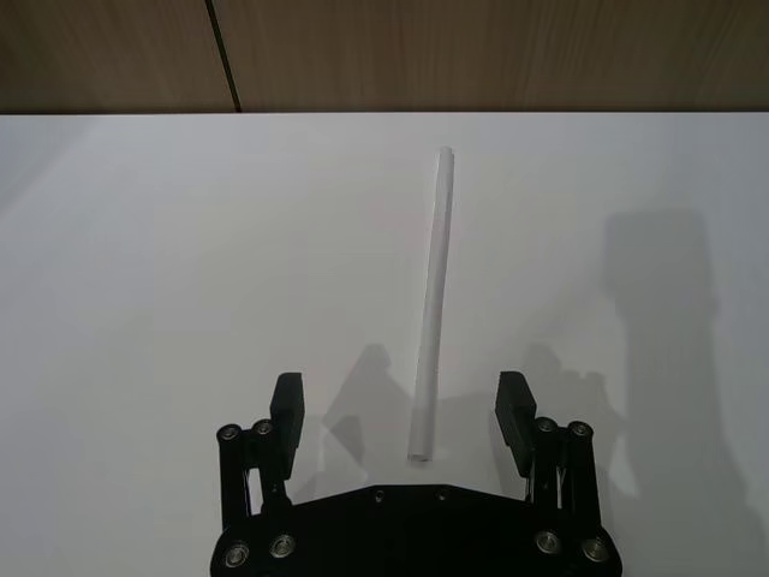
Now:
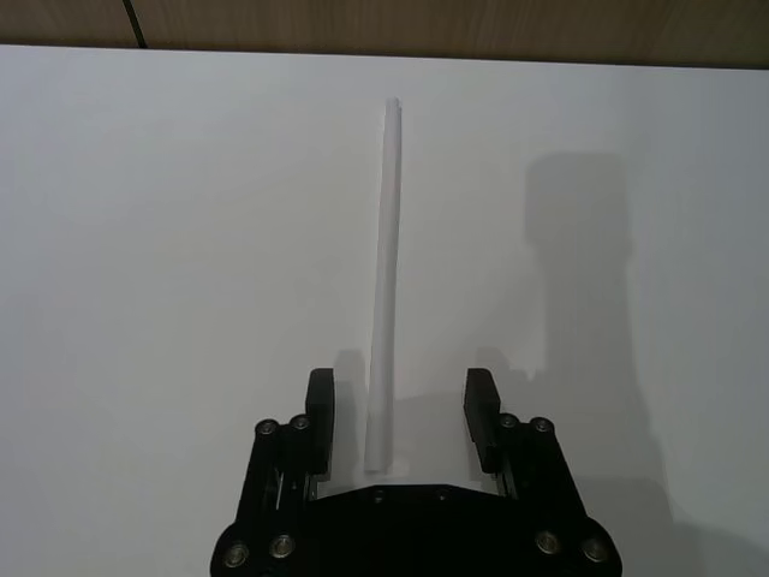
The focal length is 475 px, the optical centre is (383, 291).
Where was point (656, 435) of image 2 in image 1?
[691, 444]
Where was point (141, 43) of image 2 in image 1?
[237, 108]
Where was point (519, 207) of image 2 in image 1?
[561, 236]
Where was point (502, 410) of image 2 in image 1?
[539, 414]
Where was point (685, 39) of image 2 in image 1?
[730, 84]
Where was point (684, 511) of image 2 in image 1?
[719, 516]
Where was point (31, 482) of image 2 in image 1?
[134, 448]
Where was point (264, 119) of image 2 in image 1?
[335, 164]
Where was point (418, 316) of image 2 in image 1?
[462, 328]
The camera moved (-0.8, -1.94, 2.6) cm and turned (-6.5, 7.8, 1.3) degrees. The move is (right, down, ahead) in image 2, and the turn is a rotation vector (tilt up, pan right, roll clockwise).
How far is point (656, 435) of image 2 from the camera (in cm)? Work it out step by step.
In image 1: (691, 444)
Lens distortion: small
Without the rotation = (691, 444) rotated by (6.5, -7.8, -1.3) degrees = (602, 372)
Parallax in y = 372 - 435 = -63 px
Pixels from centre = 372 - 291 = 81 px
Depth = (focal length · move down - pixels from centre · move ahead) / parallax = (475 · (-1.94) - 81 · 2.6) / (-63) = (-921.5 - 210.6) / (-63) = -1132.1 / (-63) = 18.0 cm
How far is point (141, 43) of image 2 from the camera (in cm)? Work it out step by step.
In image 1: (237, 108)
Lens distortion: small
Without the rotation = (237, 108) rotated by (6.5, -7.8, -1.3) degrees = (147, 35)
Parallax in y = 35 - 43 = -8 px, too small to triangulate
Depth by eye ≈ 30.4 cm
